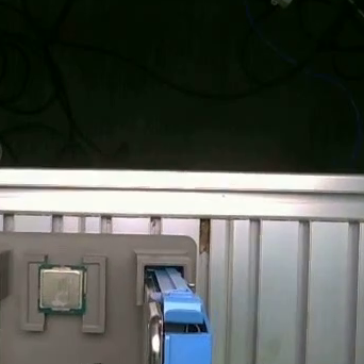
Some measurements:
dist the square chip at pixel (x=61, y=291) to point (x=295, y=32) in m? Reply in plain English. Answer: Roughly 1.12 m in a straight line.
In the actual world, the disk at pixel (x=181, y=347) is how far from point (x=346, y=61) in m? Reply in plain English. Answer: About 1.23 m, straight-line.
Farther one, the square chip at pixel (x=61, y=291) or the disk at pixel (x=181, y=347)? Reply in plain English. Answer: Farther: the square chip
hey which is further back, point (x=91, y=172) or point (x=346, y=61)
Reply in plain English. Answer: Point (x=346, y=61) is farther.
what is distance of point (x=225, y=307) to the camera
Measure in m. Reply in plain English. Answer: 0.34 m, roughly.
